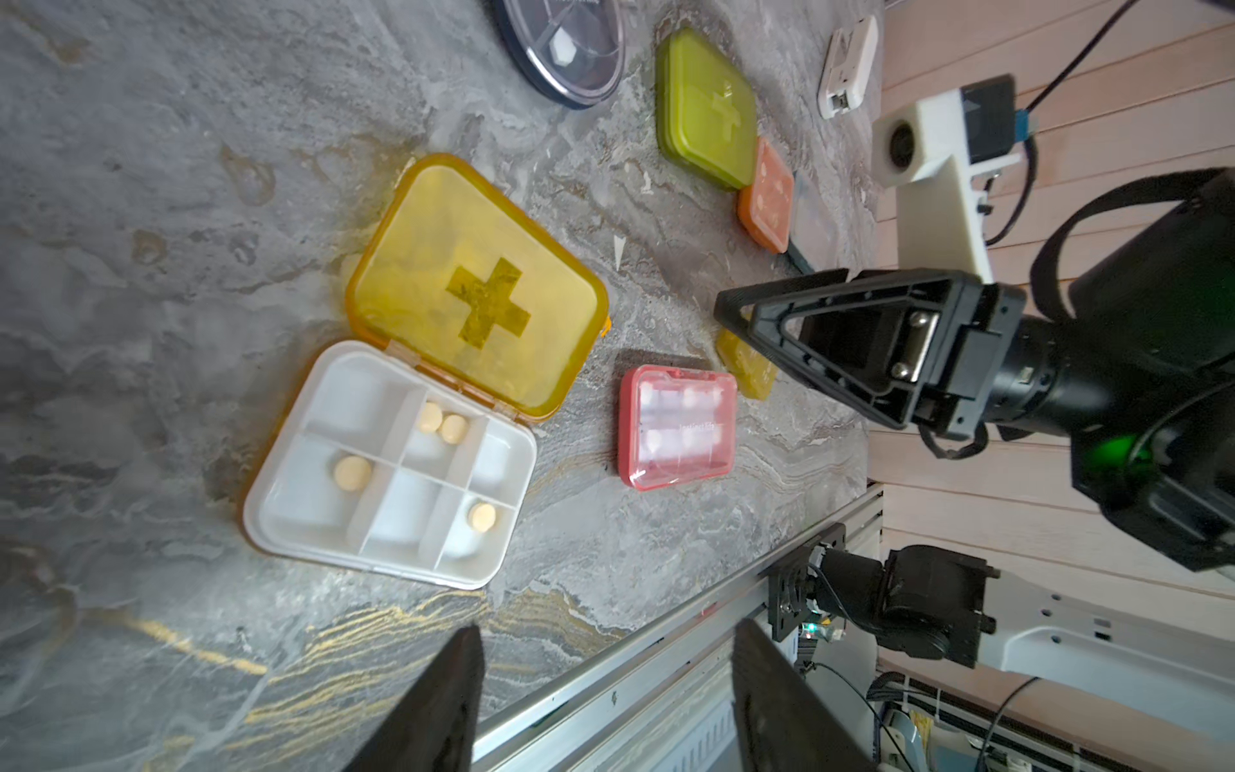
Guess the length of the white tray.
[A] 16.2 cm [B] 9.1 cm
B

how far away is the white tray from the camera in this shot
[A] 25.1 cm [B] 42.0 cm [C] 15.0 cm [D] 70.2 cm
C

